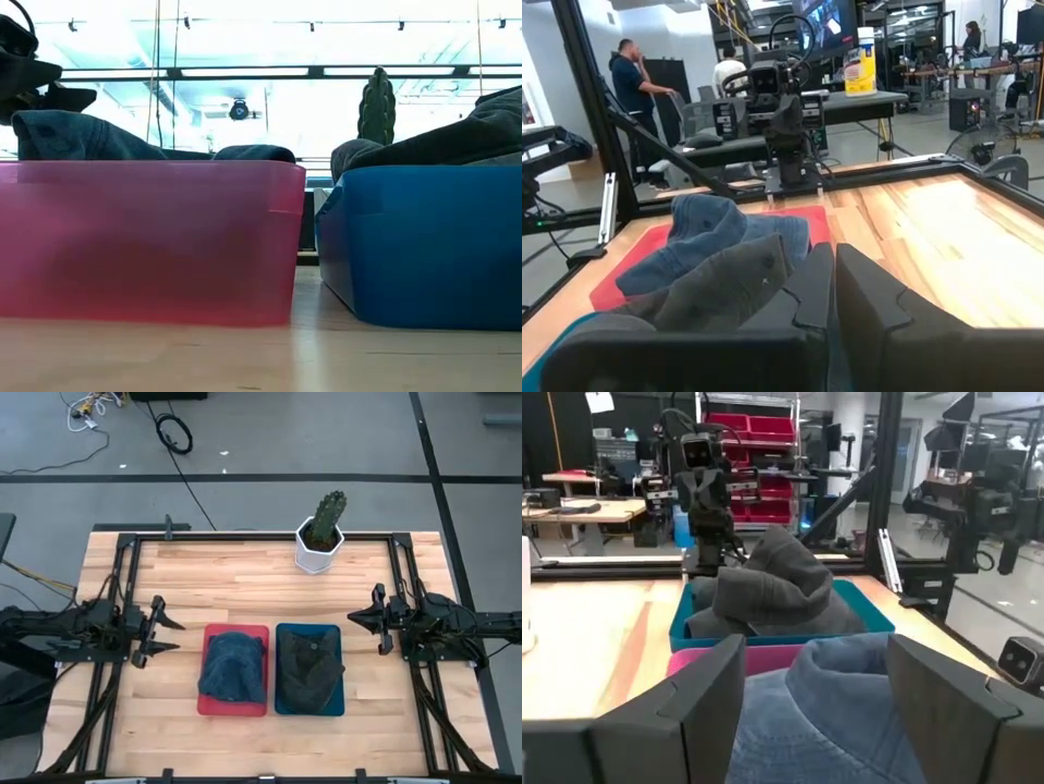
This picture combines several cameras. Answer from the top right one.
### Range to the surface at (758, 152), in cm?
103.6 cm.

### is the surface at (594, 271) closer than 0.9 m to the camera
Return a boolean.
True

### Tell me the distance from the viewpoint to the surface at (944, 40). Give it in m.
Close to 4.318 m.

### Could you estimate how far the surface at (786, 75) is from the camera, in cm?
About 57.6 cm.

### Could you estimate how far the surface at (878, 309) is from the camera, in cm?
The camera is 6.4 cm from the surface at (878, 309).

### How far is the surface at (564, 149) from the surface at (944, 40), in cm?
Just about 469.2 cm.

